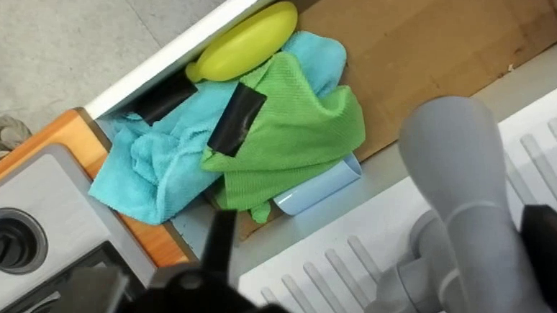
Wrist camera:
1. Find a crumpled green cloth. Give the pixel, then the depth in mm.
x=312, y=126, 332 millimeters
